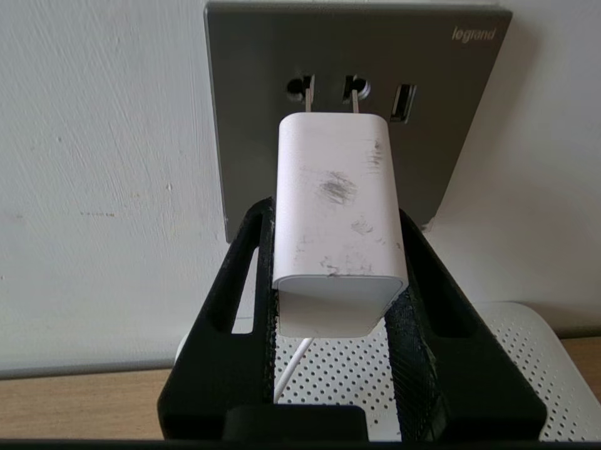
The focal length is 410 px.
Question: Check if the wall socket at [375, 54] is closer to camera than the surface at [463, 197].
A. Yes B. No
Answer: A

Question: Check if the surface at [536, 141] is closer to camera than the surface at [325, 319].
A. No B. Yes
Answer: A

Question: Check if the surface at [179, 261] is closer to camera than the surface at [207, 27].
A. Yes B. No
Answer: B

